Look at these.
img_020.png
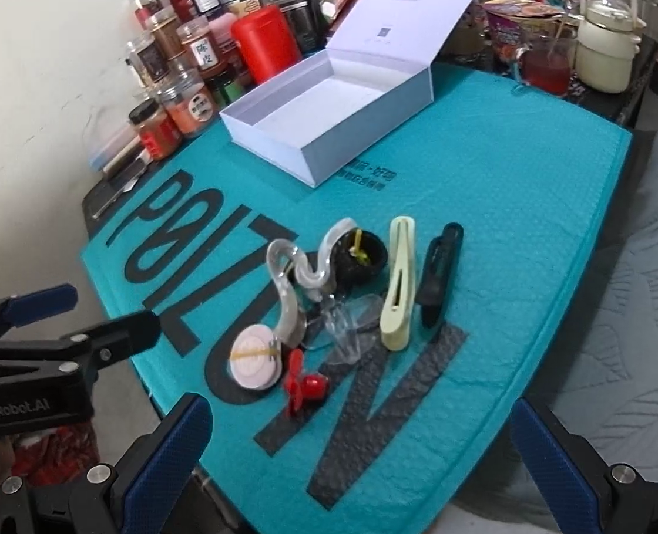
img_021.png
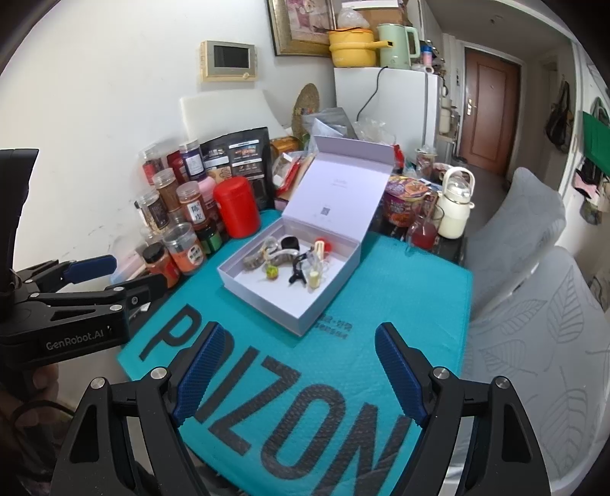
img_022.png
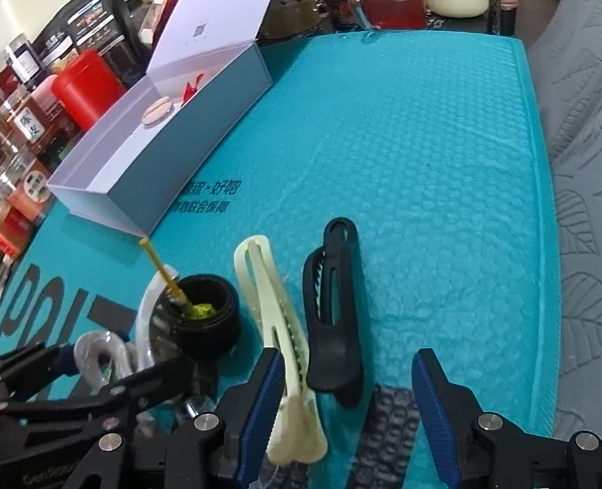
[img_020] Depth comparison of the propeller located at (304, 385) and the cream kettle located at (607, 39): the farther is the cream kettle.
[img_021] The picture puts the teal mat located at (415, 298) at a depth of 16.9 in.
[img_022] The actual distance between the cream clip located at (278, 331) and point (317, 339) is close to 1.0 in.
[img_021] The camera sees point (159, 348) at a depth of 15.8 in.
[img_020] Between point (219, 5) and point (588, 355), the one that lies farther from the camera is point (219, 5).
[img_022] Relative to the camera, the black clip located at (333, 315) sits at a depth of 5.5 in.
